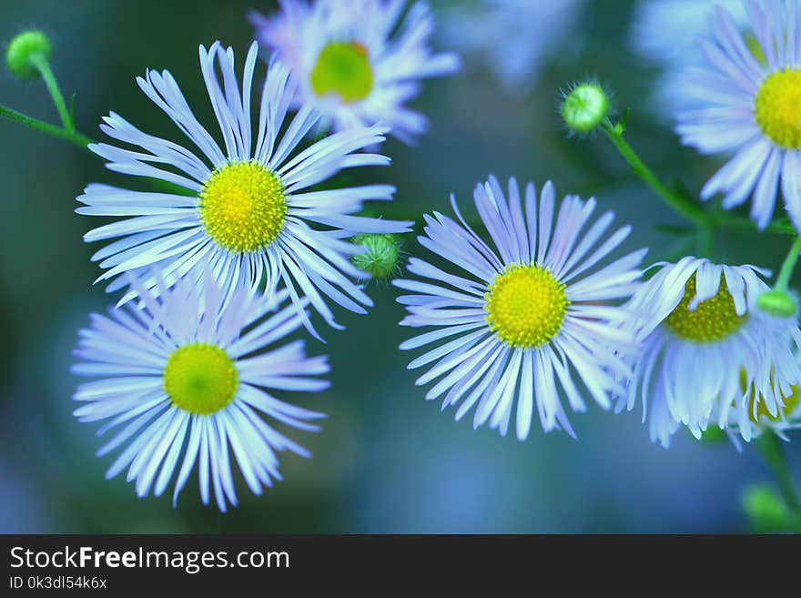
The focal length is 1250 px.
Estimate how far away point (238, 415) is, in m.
0.08
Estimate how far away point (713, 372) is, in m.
0.08
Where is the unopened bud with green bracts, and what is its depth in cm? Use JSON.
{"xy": [378, 254], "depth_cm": 7.9}
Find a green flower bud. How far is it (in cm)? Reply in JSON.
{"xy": [584, 106], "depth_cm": 7.6}
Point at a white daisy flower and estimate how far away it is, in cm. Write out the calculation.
Position in the image: (238, 195)
Opposite edges: (93, 148), (407, 228)
Span in pixels = √((407 - 93)² + (228 - 148)²) = 324 px
True span ≈ 2.1 cm
Depth = focal length × true span / span in pixels = 1250 × 2.1 / 324 = 8.1 cm
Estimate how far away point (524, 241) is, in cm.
8.1
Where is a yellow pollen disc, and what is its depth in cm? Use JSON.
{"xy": [243, 207], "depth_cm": 8.3}
